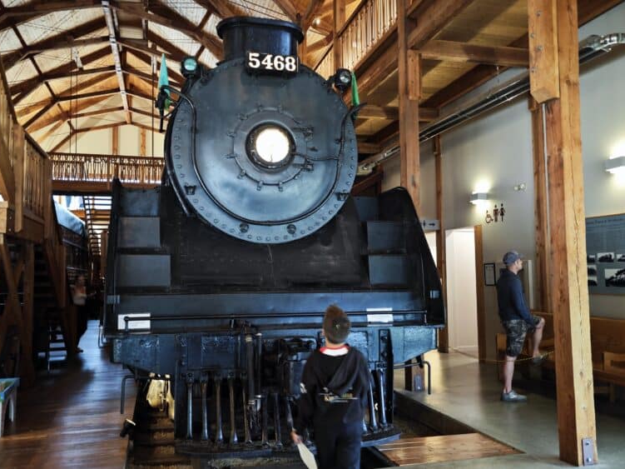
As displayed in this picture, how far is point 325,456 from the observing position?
8.30 feet

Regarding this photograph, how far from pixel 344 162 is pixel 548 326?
360 cm

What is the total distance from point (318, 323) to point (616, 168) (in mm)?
3648

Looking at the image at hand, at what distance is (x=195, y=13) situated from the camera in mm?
12186

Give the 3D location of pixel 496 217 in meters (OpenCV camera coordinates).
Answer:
(2.46, -0.22, 7.51)

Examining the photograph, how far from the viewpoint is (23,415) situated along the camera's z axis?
4.73m

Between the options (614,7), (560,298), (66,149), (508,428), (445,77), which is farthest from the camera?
(66,149)

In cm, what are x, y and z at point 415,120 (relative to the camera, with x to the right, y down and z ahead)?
(104, -115, 569)

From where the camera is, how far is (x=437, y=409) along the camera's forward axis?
191 inches

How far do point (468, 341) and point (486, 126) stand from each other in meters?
3.45

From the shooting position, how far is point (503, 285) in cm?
533

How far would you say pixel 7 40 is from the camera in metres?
12.0

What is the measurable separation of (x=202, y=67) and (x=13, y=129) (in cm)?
273

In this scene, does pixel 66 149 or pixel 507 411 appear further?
pixel 66 149

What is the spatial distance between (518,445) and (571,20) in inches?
110

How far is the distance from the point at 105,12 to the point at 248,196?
10.9m

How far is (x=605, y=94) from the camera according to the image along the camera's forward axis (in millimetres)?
5601

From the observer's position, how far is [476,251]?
7962 millimetres

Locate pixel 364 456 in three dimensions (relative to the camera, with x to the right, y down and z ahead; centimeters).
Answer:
(37, 155, 393)

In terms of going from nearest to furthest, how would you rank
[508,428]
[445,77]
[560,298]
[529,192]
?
[560,298] < [508,428] < [529,192] < [445,77]

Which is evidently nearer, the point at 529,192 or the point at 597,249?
the point at 597,249

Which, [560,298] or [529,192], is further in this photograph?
[529,192]

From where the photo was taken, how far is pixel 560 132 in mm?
3496
